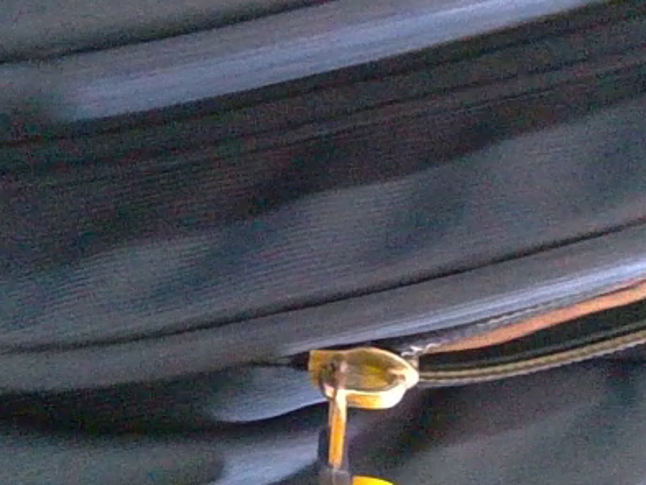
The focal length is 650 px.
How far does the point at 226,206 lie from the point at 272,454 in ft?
0.15

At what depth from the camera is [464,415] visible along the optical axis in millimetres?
125

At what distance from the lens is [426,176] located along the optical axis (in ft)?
0.32

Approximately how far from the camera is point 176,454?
0.11 metres

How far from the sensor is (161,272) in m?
0.10

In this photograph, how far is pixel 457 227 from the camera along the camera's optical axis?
0.10 m

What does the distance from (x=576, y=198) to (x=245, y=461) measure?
0.228 feet

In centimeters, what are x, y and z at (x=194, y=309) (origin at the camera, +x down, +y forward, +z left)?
(1.0, 9.5, 1.9)

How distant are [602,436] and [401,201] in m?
0.07

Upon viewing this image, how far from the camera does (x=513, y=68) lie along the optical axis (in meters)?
0.10

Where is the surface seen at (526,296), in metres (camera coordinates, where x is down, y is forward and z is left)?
(0.008, 0.093, -0.029)

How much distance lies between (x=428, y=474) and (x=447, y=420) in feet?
0.04

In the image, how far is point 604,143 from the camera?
0.319ft

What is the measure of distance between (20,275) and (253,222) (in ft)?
0.12

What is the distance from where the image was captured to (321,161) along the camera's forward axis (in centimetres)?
9.8

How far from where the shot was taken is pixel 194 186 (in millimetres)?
98

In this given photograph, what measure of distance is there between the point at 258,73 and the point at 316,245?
0.084 ft

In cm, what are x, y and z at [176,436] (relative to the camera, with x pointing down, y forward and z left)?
(3.4, 11.1, 2.6)
